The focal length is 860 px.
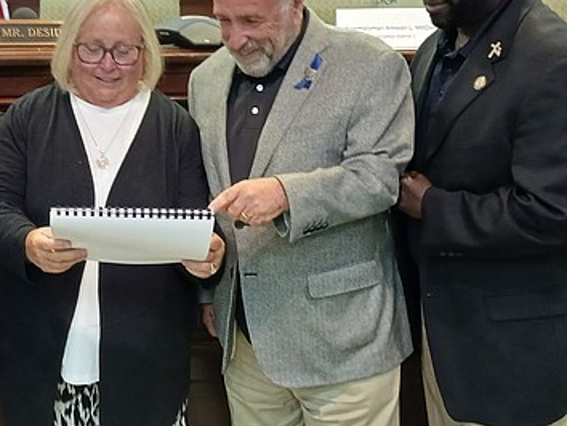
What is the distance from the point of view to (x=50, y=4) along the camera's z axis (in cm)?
294

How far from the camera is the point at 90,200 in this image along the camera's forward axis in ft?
5.49

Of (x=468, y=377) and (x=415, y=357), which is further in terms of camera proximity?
(x=415, y=357)

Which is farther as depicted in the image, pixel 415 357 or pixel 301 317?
pixel 415 357

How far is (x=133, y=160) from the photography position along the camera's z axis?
66.3 inches

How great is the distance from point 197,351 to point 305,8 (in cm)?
91

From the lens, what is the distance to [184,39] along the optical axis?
6.86ft

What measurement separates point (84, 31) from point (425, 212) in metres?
0.72

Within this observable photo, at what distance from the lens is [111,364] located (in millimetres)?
1722

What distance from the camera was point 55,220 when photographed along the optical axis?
137 centimetres

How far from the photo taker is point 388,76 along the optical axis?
165 cm

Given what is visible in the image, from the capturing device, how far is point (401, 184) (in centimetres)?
165

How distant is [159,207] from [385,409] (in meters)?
0.61

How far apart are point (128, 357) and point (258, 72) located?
0.63 m

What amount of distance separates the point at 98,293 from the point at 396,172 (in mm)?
637

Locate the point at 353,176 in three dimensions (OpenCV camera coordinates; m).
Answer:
(0.12, -0.06, 1.57)

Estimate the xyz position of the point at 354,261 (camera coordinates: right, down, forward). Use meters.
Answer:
(0.13, 0.09, 1.70)

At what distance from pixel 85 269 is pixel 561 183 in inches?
35.1

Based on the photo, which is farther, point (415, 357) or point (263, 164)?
point (415, 357)

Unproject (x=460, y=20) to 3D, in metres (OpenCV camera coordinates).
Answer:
(0.30, -0.34, 1.58)

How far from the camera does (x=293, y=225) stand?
5.03 ft
